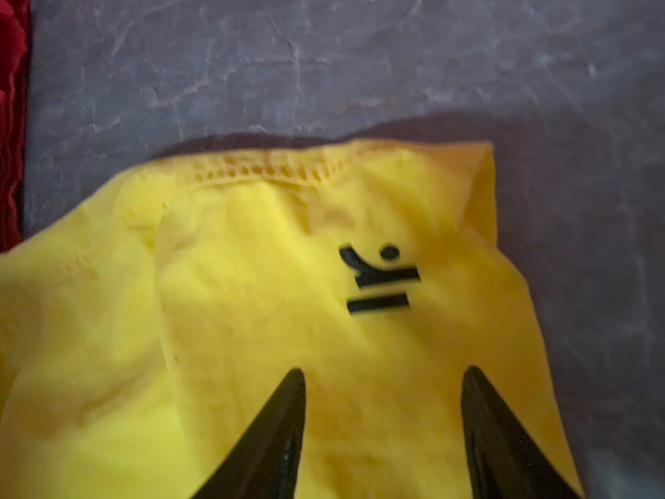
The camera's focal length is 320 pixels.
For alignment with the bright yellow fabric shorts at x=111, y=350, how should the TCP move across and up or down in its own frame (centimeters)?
13.6 cm to the left, 5.0 cm down
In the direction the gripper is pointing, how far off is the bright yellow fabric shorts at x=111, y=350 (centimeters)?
5.7 cm
